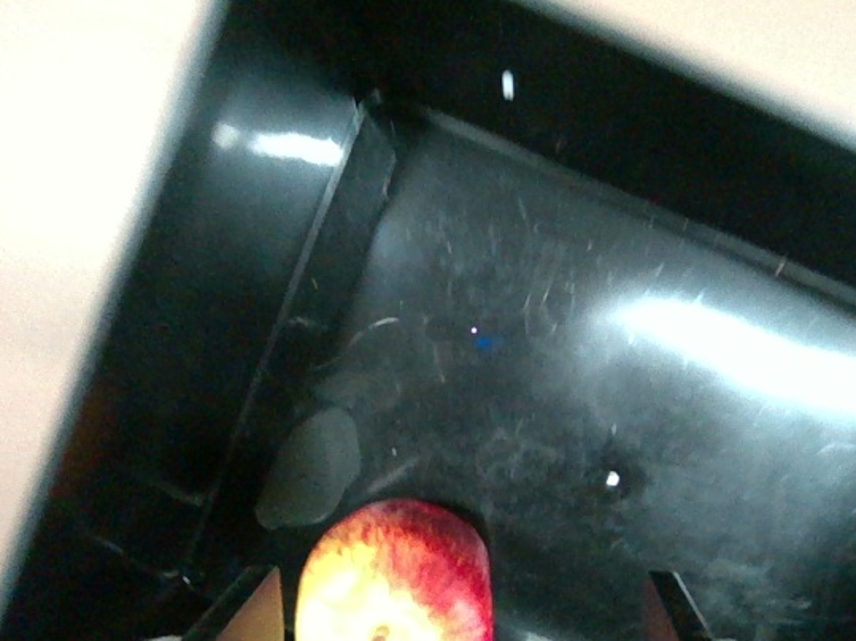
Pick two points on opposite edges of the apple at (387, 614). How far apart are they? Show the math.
True size ≈ 6.2 cm
Edge pixels: (294, 614), (493, 614)
Apparent size = 493 - 294 = 199 px
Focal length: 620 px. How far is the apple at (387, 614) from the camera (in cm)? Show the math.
Depth = focal length × true size / apparent size = 620 × 6.2 / 199 = 19.3 cm
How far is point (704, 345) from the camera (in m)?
0.249
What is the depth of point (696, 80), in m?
0.149
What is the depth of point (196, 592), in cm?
25.6
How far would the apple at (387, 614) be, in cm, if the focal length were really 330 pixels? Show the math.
Depth = focal length × true size / apparent size = 330 × 6.2 / 199 = 10.3 cm
